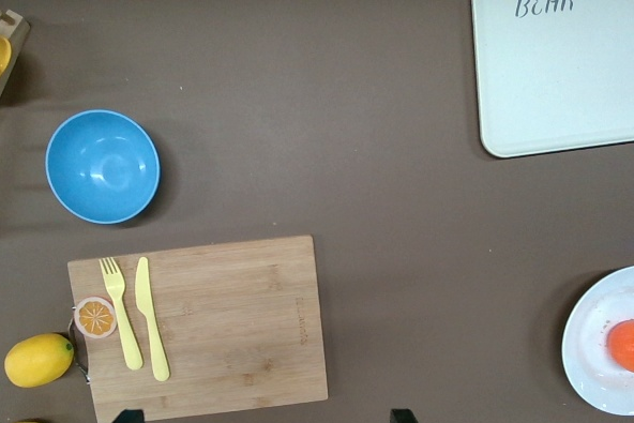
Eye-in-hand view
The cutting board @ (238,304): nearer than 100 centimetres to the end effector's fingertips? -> Yes
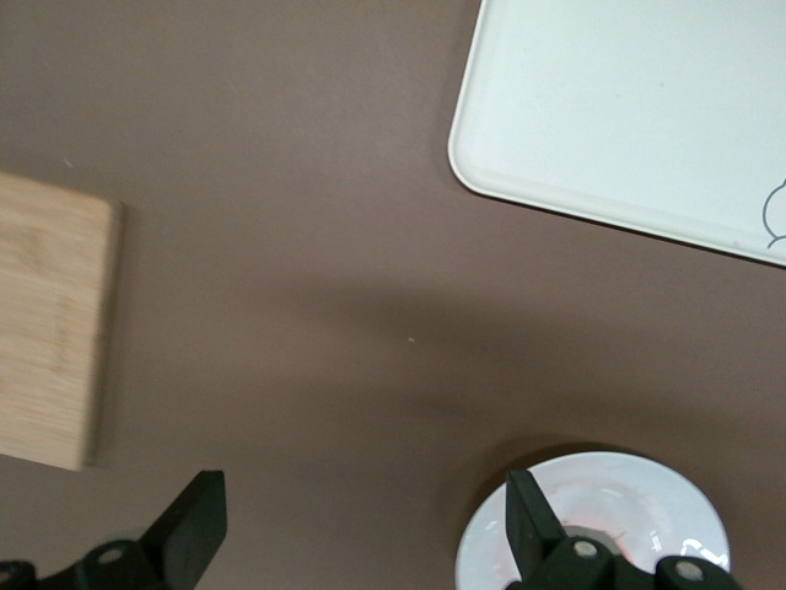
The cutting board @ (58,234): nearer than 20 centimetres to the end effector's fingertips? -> No
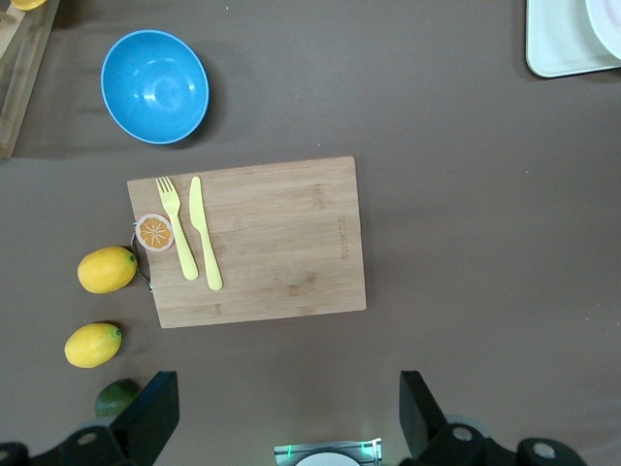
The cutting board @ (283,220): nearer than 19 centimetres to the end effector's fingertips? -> No
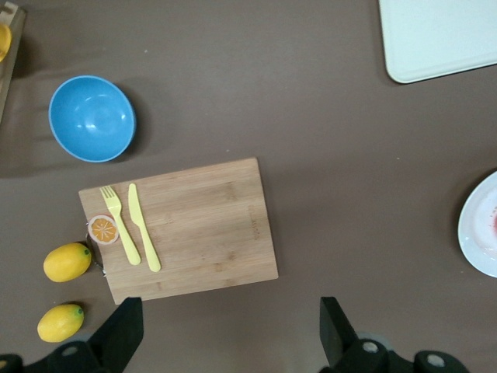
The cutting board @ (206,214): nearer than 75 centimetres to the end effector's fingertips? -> Yes
